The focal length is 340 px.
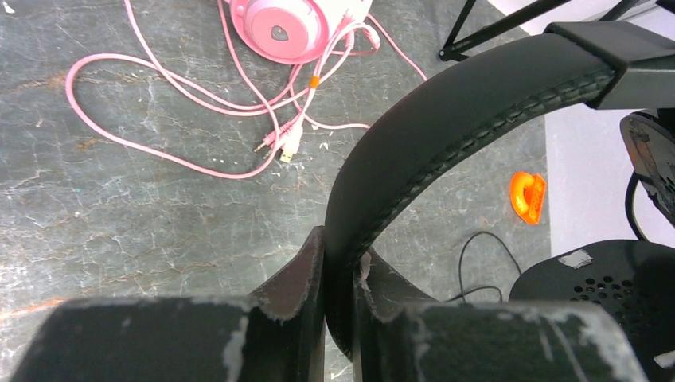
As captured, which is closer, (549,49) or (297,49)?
(549,49)

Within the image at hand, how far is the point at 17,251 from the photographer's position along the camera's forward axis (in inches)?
9.48

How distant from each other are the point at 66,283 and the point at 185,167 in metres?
0.125

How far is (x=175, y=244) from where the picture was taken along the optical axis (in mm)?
301

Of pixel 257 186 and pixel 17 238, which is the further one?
pixel 257 186

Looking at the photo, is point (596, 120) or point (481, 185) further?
point (596, 120)

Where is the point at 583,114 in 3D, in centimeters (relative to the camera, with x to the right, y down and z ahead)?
(52.4, -16.8, 74.4)

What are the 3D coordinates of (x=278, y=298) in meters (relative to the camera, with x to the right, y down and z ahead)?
(-0.014, 0.024, 0.076)

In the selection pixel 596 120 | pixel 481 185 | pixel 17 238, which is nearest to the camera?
pixel 17 238

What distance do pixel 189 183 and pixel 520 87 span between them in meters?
0.297

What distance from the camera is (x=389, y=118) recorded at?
9.6 cm

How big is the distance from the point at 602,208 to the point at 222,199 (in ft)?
2.427

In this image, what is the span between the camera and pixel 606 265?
0.178m

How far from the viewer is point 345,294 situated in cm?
9.9

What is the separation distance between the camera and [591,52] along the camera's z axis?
7.8 centimetres

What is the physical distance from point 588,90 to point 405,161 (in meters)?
0.042

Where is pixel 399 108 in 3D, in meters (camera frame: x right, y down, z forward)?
(0.016, -0.023, 0.095)

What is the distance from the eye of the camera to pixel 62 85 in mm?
264

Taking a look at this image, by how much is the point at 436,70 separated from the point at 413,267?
312 mm

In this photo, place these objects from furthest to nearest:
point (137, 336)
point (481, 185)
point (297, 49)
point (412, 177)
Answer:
1. point (481, 185)
2. point (297, 49)
3. point (412, 177)
4. point (137, 336)

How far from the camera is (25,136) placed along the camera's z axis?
248 mm

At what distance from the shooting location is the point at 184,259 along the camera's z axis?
30.4cm

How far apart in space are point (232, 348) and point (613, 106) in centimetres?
9.2
